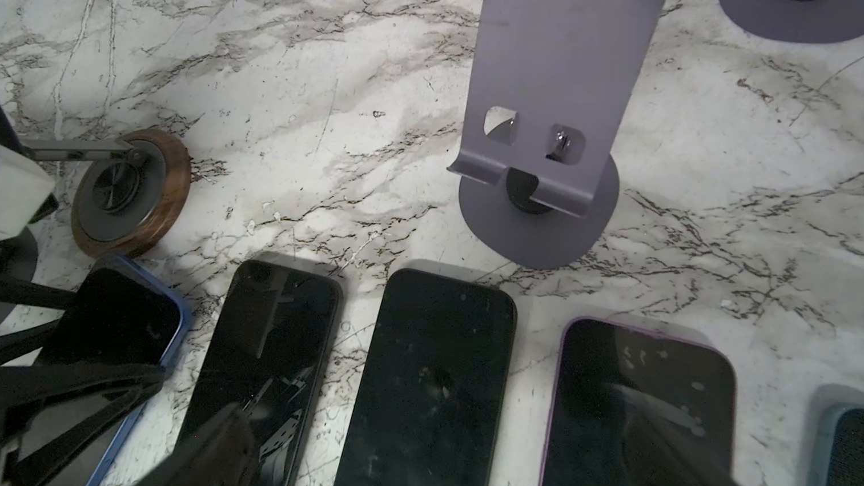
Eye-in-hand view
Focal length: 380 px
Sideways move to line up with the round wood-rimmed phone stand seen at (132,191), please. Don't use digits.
left two hundred sixteen millimetres
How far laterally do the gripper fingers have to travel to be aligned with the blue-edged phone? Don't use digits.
left one hundred ninety-four millimetres
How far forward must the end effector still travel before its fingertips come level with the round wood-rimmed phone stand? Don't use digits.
one hundred eighty-one millimetres
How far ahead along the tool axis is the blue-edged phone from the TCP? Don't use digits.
one hundred eighteen millimetres
